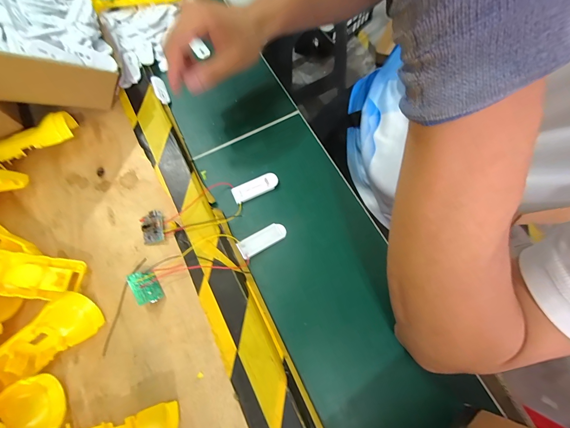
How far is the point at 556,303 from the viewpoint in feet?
0.563

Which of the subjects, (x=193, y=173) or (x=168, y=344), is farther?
(x=193, y=173)

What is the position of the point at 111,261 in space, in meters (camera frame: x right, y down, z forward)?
(-0.193, 0.053, 0.314)

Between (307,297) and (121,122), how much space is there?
0.328 meters

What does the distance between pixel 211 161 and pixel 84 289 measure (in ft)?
0.663

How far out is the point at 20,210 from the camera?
33.5 cm

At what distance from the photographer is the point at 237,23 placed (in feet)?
1.004

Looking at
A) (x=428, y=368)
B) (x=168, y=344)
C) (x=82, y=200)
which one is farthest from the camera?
(x=82, y=200)

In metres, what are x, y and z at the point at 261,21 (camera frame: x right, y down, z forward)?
(-0.027, -0.221, 0.325)

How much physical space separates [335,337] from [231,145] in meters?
0.267

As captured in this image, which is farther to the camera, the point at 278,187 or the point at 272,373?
the point at 278,187

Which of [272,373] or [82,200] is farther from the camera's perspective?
[82,200]

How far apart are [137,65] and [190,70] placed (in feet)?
0.555

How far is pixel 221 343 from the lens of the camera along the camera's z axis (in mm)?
280

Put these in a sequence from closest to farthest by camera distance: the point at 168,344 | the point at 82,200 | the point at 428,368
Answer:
the point at 428,368 → the point at 168,344 → the point at 82,200

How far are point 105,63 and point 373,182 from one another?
0.377 meters

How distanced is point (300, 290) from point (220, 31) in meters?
0.290

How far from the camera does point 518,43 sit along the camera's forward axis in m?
0.091

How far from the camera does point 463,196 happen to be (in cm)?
12.8

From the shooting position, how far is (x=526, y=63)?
92 mm

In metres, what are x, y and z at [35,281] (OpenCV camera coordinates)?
(-0.255, 0.069, 0.288)

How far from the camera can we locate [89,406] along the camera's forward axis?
0.872 feet

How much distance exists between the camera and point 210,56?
0.977ft
